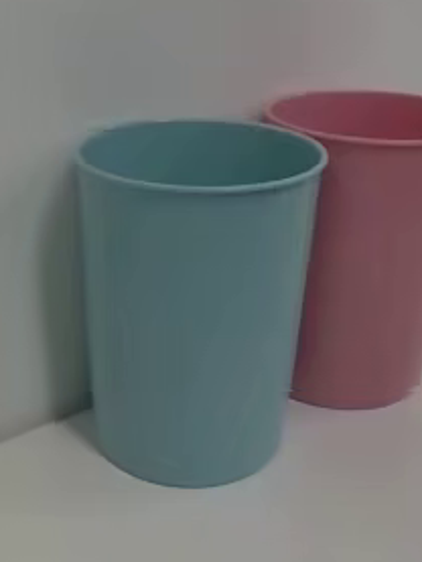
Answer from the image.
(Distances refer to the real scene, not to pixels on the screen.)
Q: How far is the point at [230, 248] located from the point at [55, 207]?
A: 15.3 centimetres.
Q: I'd like the distance from the camera to the point at [23, 307].
A: 58.0 centimetres.
Q: closer one? the point at [69, 390] / the point at [53, 11]
A: The point at [53, 11].
Q: How far is the light blue bin @ [199, 299] from me, looking through this camera?
A: 50.0 centimetres.
Q: distance from camera to the point at [230, 248]?
A: 48.7 centimetres.
Q: Depth reading at the point at [414, 492]?
A: 56.5 centimetres.
Q: Camera distance of the point at [250, 356]?
A: 53.0 centimetres.
Q: Report the point-to-point distance between the point at [414, 492] and the light blue bin @ [199, 299].
A: 21.6 centimetres.
